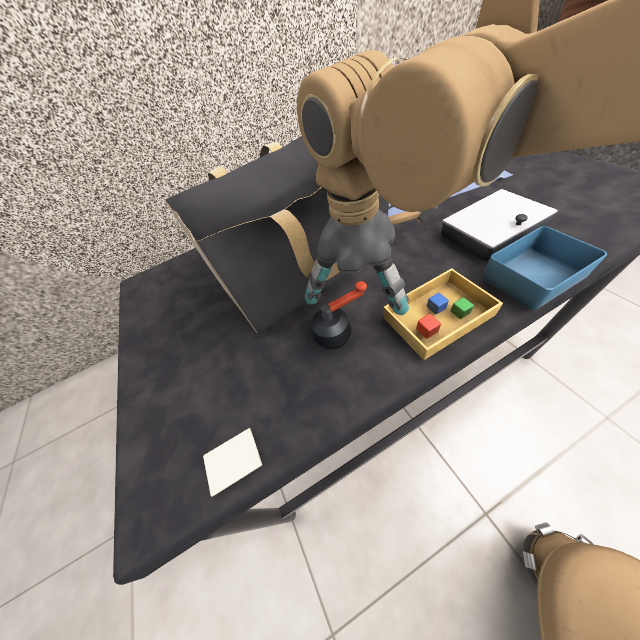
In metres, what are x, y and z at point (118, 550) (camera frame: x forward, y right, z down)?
(0.334, -0.273, 0.312)

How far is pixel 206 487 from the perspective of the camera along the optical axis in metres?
0.36

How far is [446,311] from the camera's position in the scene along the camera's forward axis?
457mm

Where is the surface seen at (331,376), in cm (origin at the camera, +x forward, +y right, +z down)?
(42.7, 2.0, 9.8)

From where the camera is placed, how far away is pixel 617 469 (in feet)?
2.75

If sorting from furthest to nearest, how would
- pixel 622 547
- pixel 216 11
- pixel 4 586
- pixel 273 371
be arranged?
pixel 4 586, pixel 216 11, pixel 622 547, pixel 273 371

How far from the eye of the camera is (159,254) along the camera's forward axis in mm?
1310

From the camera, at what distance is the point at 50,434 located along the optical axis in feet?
4.31

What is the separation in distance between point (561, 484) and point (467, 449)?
0.934 ft

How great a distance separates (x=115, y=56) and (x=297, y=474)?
138.4cm

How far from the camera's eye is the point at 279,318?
513 millimetres

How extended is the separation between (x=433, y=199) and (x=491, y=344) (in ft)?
1.17

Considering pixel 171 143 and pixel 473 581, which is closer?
pixel 473 581

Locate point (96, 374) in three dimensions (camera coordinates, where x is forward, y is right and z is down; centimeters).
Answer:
(150.4, -136.1, 33.2)

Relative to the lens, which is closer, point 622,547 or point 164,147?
point 622,547

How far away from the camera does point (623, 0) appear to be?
102 millimetres

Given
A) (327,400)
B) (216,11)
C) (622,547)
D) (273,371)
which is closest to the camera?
(327,400)

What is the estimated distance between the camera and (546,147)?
146 millimetres

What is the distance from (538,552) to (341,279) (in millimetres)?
910

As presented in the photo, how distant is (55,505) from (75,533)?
19.3 cm

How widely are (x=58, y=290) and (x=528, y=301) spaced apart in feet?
5.94

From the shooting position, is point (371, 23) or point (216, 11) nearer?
point (216, 11)

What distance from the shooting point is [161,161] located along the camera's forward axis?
3.506 ft
